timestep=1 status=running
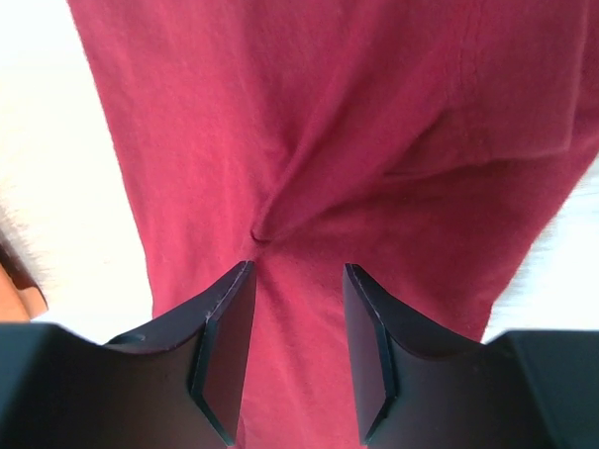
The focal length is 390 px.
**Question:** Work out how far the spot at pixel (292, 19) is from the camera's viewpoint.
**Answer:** 5.5 inches, roughly.

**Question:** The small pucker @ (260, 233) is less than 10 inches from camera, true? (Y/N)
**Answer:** Y

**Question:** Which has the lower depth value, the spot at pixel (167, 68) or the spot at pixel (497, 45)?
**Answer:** Going with the spot at pixel (497, 45).

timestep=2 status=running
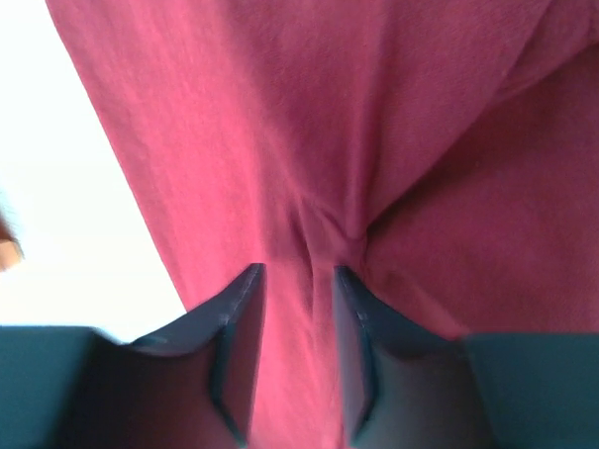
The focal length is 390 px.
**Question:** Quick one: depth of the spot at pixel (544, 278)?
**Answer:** It's roughly 4.3 inches from the lens.

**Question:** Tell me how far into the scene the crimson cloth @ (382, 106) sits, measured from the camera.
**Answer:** It's about 4.3 inches away.

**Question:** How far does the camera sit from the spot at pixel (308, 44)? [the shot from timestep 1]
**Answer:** It's roughly 5.6 inches from the lens.

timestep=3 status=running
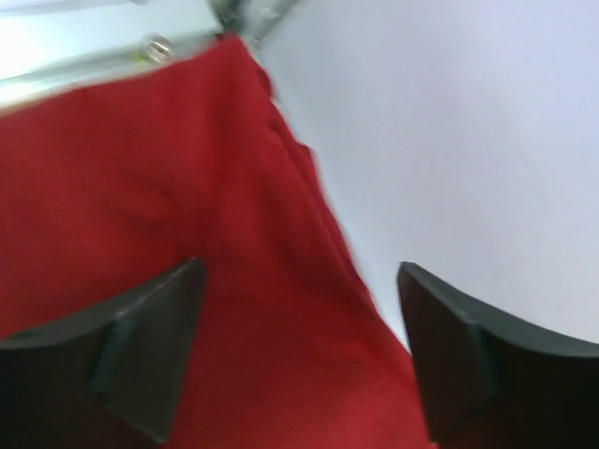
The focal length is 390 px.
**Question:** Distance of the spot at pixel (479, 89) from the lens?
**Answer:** Estimated at 5.7 inches.

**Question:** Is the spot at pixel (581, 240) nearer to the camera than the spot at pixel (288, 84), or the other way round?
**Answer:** The spot at pixel (581, 240) is closer to the camera.

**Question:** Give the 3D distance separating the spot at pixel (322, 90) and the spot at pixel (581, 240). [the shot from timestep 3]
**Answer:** My estimate is 5.2 inches.

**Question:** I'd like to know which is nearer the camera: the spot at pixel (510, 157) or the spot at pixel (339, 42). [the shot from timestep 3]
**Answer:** The closer one is the spot at pixel (510, 157).

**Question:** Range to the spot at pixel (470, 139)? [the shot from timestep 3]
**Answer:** 6.1 inches.

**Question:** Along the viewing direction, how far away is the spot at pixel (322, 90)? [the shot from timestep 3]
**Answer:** 7.7 inches, roughly.

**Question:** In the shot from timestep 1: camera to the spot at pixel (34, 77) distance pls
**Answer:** About 10.4 inches from the camera.

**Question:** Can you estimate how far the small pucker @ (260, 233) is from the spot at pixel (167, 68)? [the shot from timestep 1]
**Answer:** approx 3.6 inches

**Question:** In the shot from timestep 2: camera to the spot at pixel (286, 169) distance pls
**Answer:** I'd estimate 5.3 inches.

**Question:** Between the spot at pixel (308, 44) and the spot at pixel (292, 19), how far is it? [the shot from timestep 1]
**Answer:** The distance is about 0.4 inches.

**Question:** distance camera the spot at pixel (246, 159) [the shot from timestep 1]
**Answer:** Estimated at 7.2 inches.

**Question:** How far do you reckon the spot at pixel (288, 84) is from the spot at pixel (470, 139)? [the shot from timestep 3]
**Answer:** Looks like 4.1 inches.

